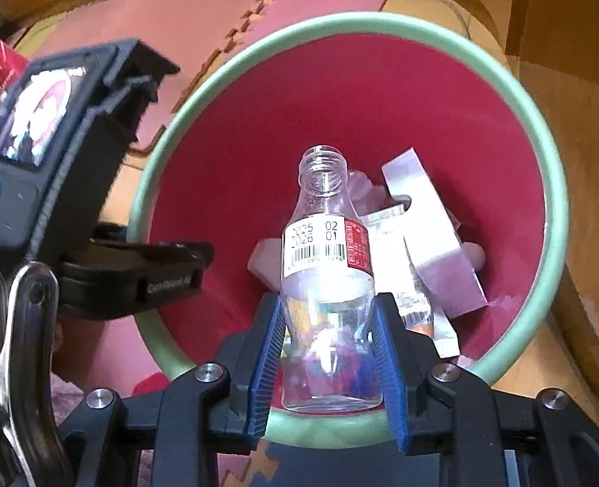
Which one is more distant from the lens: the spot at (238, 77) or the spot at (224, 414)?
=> The spot at (238, 77) is further away.
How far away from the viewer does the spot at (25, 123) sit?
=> Somewhere near 4.6 in.
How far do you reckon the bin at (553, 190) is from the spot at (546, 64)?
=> 10.8 in
